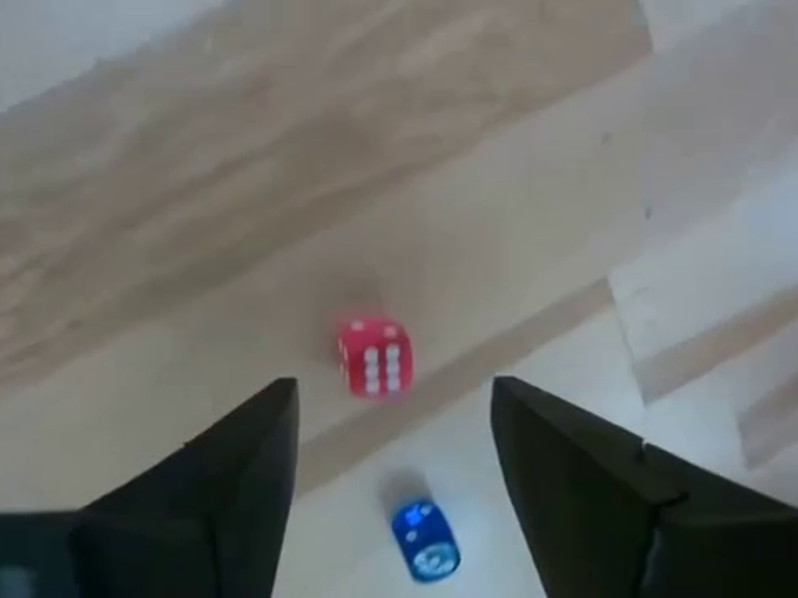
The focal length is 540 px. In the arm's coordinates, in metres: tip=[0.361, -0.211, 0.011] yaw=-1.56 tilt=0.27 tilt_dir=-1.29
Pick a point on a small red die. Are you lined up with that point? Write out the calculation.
Small red die: pixel (374, 359)
Spot straight below the gripper: (393, 386)
Error right in the image ≈ -0.004 m
Error up in the image ≈ 0.006 m
Image right, in the arm's axes = (cos(yaw), sin(yaw)) = (cos(-1.56), sin(-1.56)) = (0.011, -1.000)
Image up, in the arm's axes = (-sin(yaw), cos(yaw)) = (1.000, 0.011)
Move = error right × image right + error up × image up = -0.004 × (0.011, -1.000) + 0.006 × (1.000, 0.011) = (0.006, 0.004) m
Target = tip + move = (0.361, -0.211) + (0.006, 0.004) = (0.367, -0.207) m
Distance to move = √(0.006² + 0.004²) = 0.007 m
Lined up (within 0.02 m)? 0.007 < 0.02, so yes
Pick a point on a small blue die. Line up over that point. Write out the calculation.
Small blue die: pixel (423, 537)
Spot straight below the gripper: (393, 386)
Error right in the image ≈ 0.010 m
Error up in the image ≈ -0.045 m
Image right, in the arm's axes = (cos(yaw), sin(yaw)) = (cos(-1.56), sin(-1.56)) = (0.011, -1.000)
Image up, in the arm's axes = (-sin(yaw), cos(yaw)) = (1.000, 0.011)
Move = error right × image right + error up × image up = 0.010 × (0.011, -1.000) + (-0.045) × (1.000, 0.011) = (-0.045, -0.010) m
Target = tip + move = (0.361, -0.211) + (-0.045, -0.010) = (0.316, -0.221) m
Distance to move = √((-0.045)² + (-0.010)²) = 0.046 m
Lined up to begin with (within 0.02 m)? 0.046 ≥ 0.02, so no
